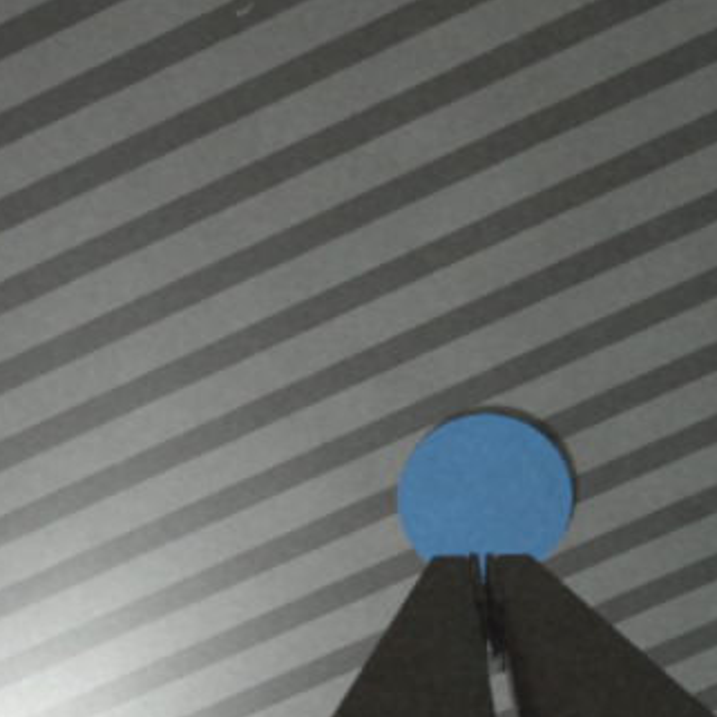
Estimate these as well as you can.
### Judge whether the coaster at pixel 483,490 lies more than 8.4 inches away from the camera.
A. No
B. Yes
B.

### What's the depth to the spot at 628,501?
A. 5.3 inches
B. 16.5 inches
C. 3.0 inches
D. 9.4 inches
B.

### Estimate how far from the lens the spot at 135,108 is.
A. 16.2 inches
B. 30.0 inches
A.

